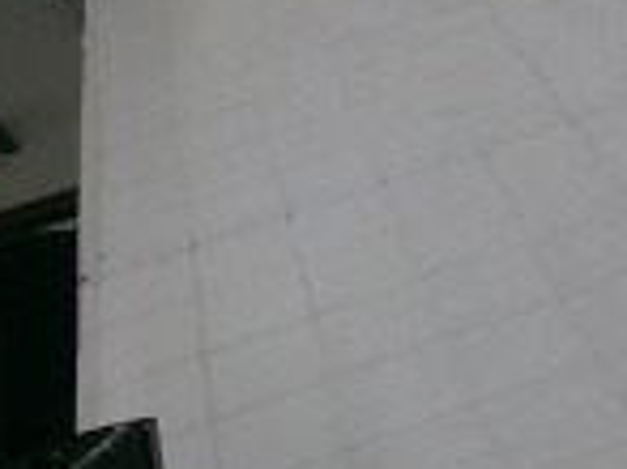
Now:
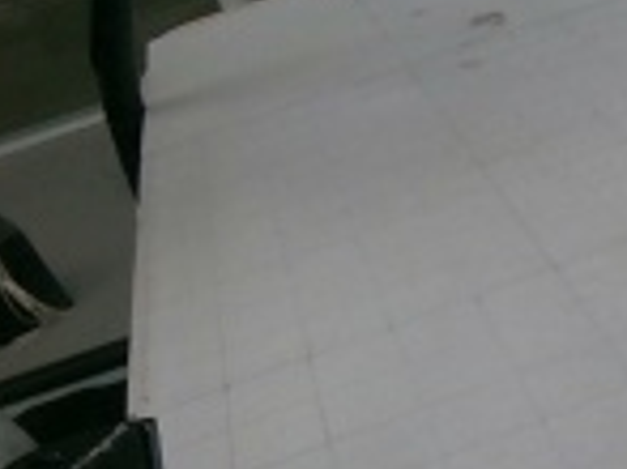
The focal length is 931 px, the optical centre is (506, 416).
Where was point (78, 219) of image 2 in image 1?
[20, 55]
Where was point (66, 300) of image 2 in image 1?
[10, 145]
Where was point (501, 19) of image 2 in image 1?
out of view
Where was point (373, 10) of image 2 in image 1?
out of view
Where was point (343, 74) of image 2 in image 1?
out of view
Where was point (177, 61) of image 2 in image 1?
out of view
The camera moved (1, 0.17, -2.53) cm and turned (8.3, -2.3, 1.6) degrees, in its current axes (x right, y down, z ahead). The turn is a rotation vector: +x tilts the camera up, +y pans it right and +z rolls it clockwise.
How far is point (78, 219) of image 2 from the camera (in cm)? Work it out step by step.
In image 1: (20, 55)
Lens distortion: small
Without the rotation = (20, 55) rotated by (-8.3, 2.3, -1.6) degrees = (78, 220)
Parallax in y = 220 - 219 = 1 px, too small to triangulate
Estimated depth ≈ 237.3 cm
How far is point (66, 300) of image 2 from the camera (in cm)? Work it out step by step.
In image 1: (10, 145)
Lens distortion: small
Without the rotation = (10, 145) rotated by (-8.3, 2.3, -1.6) degrees = (65, 303)
Parallax in y = 303 - 300 = 3 px, too small to triangulate
Estimated depth ≈ 201.8 cm
